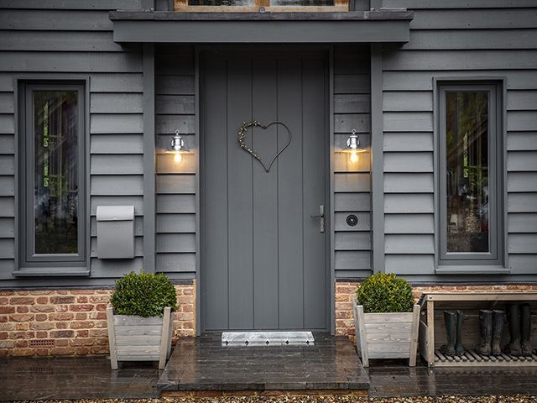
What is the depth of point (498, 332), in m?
5.145
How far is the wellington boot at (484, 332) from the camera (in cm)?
513.3
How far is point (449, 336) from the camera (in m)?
5.145
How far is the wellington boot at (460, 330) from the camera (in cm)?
513.7
